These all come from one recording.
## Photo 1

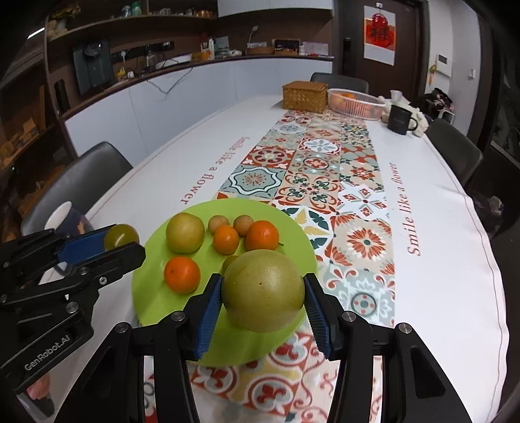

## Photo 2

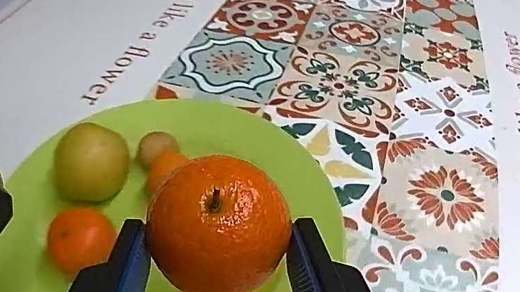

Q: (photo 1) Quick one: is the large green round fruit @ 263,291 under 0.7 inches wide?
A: no
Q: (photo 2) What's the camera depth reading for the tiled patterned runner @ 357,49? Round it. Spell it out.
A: fifteen inches
